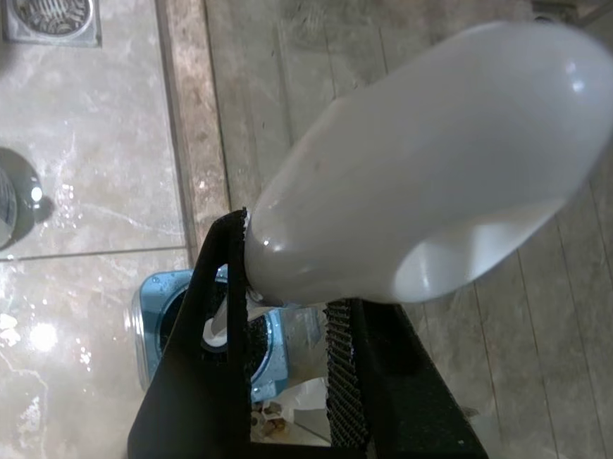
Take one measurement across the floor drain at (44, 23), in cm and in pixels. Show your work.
Actual span ≈ 10.1 cm
Edge pixels: (3, 23), (99, 23)
Span in the image = 99 − 3 = 96 px
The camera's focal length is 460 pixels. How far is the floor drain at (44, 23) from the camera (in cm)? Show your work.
Depth = focal length × actual span ÷ span in the image = 460 × 10.1 ÷ 96 = 48.4 cm
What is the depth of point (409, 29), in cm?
60.7
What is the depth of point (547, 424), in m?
0.582
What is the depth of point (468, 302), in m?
0.572
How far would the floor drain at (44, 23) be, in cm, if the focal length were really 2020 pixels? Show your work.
Depth = focal length × actual span ÷ span in the image = 2020 × 10.1 ÷ 96 = 212.5 cm
